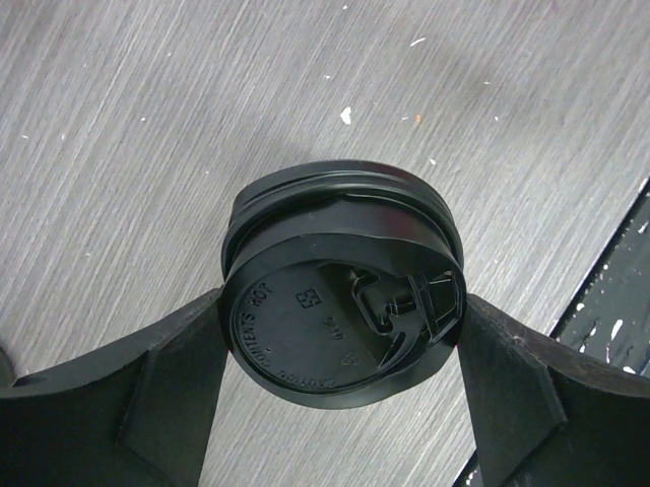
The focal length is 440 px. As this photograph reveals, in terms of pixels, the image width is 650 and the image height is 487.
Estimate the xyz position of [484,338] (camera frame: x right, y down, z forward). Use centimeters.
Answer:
(4.2, 2.5, 11.1)

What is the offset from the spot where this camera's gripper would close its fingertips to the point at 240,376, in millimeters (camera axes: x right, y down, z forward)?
(-63, 71, 149)

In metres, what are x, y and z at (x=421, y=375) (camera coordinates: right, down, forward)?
(0.033, 0.044, 0.145)

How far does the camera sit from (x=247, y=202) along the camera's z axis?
0.426ft

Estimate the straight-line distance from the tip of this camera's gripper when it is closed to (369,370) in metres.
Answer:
0.026

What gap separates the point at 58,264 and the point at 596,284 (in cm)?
35.8

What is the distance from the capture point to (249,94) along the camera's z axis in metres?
0.284

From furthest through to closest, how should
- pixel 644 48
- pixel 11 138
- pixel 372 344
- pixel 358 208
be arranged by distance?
pixel 11 138
pixel 644 48
pixel 372 344
pixel 358 208

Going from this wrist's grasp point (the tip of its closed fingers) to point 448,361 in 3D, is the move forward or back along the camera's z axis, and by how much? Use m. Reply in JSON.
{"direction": "forward", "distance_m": 0.142}

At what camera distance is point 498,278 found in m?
0.285

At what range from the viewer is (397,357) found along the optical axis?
141mm

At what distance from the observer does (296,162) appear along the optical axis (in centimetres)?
28.6

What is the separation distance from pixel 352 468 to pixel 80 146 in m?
0.281

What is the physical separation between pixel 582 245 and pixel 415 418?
16.1 cm

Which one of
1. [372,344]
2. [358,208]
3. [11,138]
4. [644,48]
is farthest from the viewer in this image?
[11,138]

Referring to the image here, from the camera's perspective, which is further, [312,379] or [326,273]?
[312,379]

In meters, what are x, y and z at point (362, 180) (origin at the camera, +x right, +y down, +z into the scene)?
(0.010, -0.017, 0.117)

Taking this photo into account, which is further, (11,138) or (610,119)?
(11,138)

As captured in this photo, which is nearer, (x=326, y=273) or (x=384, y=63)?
(x=326, y=273)

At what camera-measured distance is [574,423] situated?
6.7 cm

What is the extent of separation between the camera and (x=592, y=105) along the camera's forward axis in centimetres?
27.3

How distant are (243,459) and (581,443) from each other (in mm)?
282

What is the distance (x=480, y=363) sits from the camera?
0.374 ft

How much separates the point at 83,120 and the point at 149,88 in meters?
0.048

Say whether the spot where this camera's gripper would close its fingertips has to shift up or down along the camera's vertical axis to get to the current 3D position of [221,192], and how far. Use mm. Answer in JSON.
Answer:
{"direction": "up", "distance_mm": 52}

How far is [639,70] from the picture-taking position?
27.0 cm

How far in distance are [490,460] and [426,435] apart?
204 millimetres
